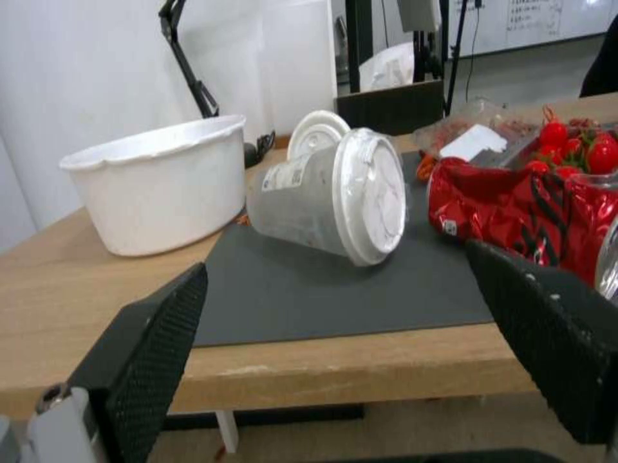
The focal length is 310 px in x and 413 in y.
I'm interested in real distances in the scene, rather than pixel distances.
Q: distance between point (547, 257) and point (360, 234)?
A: Just about 12.1 centimetres.
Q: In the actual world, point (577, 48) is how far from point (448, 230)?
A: I'd say 309.0 centimetres.
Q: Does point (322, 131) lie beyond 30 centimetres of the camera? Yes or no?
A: Yes.
